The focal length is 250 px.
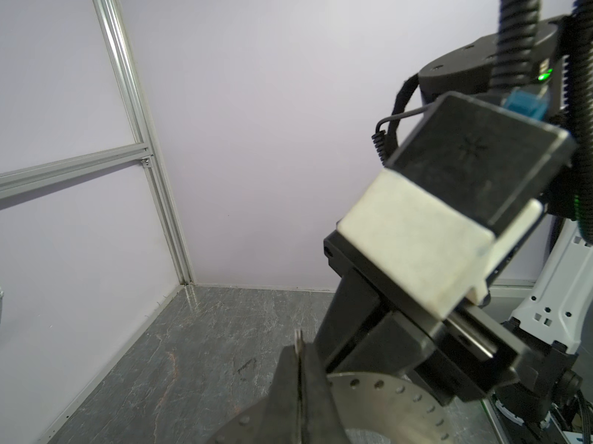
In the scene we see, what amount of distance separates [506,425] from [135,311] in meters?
0.779

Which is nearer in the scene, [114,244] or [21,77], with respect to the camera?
[21,77]

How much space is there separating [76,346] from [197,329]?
231 millimetres

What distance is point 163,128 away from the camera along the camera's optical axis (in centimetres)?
65.5

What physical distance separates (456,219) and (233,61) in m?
0.633

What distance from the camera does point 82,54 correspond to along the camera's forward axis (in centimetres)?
50.8

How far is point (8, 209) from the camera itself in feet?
1.313

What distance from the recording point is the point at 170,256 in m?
0.775

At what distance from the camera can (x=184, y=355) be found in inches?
21.54

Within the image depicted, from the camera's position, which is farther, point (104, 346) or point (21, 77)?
point (104, 346)

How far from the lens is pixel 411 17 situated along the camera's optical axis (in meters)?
0.485

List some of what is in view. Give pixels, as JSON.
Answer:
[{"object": "key ring", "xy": [396, 400]}]

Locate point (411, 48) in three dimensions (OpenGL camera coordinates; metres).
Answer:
(0.232, 0.328, -0.503)

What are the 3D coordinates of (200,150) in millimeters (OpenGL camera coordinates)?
(-256, 179, -660)

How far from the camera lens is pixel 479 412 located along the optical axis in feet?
1.329

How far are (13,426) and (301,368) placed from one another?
2.034ft

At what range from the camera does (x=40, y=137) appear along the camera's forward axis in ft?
1.438

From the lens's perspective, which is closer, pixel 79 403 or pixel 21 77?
pixel 21 77
